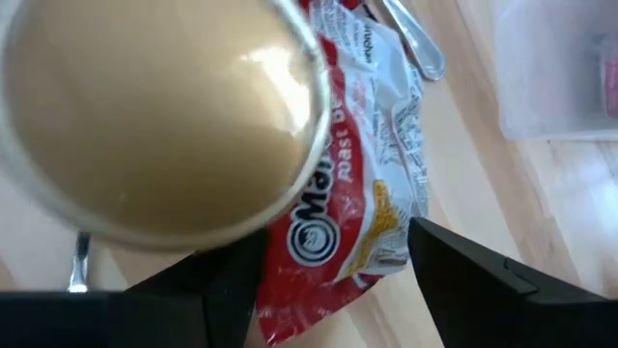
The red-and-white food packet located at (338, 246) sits 14 mm from the gripper's fingertips.
